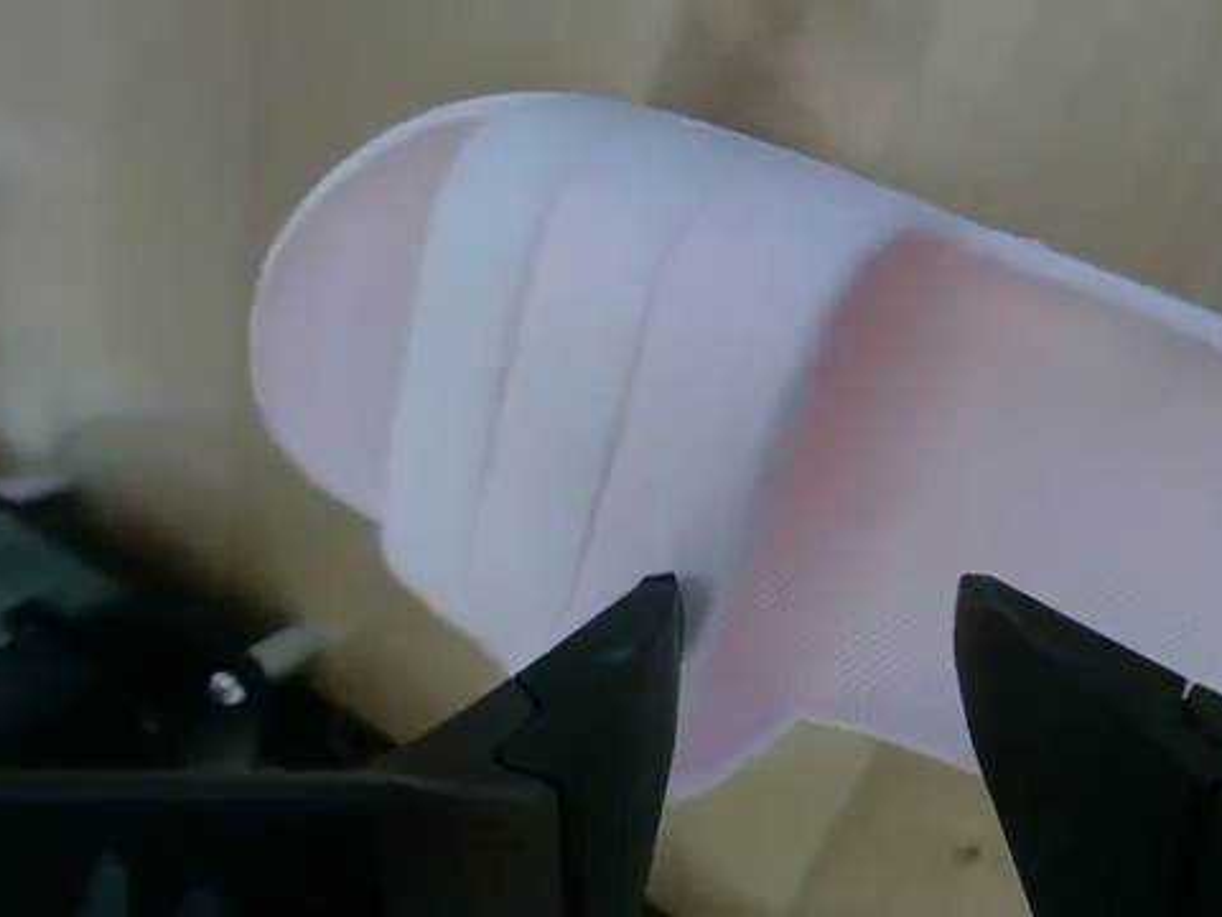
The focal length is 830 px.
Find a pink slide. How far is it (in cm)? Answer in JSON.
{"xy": [642, 355], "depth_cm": 12.8}
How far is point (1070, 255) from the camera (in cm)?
14.0
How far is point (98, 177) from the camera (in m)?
0.21
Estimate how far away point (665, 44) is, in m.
0.15
